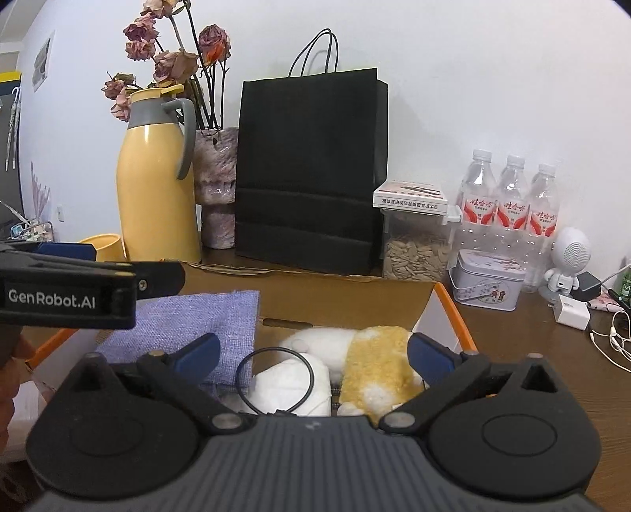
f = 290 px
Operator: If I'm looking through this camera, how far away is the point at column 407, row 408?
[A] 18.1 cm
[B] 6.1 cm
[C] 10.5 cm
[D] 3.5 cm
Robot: [B]
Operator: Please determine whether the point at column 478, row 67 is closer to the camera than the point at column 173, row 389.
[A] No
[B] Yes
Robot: [A]
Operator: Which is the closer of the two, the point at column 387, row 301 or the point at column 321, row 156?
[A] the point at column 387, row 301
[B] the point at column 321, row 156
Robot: [A]
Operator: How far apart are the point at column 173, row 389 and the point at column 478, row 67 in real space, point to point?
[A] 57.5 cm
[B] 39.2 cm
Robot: [A]
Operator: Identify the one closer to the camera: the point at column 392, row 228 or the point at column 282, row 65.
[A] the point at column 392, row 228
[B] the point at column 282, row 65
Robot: [A]
